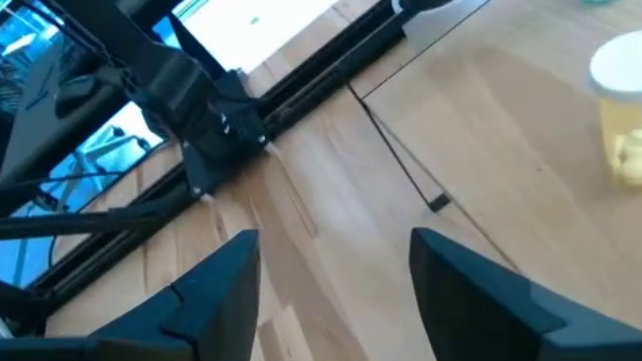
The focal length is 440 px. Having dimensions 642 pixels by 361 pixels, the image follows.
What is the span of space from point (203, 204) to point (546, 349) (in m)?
0.543

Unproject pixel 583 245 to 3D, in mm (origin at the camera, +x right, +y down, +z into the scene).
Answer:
(104, 26, 179)

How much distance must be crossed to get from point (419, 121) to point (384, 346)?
18.9cm

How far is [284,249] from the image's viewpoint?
17.97 inches

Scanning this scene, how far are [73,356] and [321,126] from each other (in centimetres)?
50.6

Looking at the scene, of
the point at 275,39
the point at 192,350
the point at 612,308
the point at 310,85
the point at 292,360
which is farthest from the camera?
the point at 275,39

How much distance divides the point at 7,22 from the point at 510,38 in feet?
12.367

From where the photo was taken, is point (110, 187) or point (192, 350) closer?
point (192, 350)

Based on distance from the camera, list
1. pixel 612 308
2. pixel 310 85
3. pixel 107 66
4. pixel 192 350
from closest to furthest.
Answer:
1. pixel 192 350
2. pixel 612 308
3. pixel 310 85
4. pixel 107 66

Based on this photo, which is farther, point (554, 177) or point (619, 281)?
point (554, 177)

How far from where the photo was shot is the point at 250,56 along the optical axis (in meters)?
0.721

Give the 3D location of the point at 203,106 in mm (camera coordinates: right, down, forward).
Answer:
(-145, -91, 528)

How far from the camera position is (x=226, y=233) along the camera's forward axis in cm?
51.5

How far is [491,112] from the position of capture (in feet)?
0.770

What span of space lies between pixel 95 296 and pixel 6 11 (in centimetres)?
337.4

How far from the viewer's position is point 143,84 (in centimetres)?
46.0

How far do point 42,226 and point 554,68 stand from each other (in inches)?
21.96

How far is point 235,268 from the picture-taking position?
8.1 centimetres

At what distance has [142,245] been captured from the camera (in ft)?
1.923

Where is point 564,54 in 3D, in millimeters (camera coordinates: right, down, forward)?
(125, -65, 230)

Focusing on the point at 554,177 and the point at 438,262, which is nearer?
the point at 438,262

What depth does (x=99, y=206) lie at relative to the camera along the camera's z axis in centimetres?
70.4

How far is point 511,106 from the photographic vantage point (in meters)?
0.230
